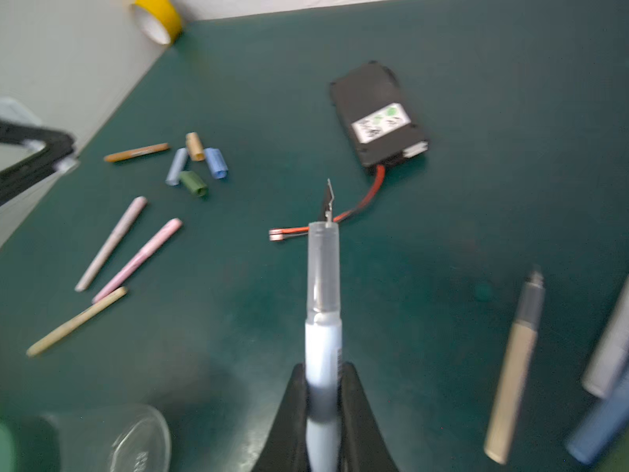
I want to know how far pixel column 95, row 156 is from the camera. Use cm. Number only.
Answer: 52.9
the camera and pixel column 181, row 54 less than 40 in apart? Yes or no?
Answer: Yes.
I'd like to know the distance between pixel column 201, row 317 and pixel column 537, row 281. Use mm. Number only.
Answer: 303
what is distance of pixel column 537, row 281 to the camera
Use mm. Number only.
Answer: 187
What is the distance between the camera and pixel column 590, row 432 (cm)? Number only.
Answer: 14.9
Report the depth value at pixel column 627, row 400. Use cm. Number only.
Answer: 14.7
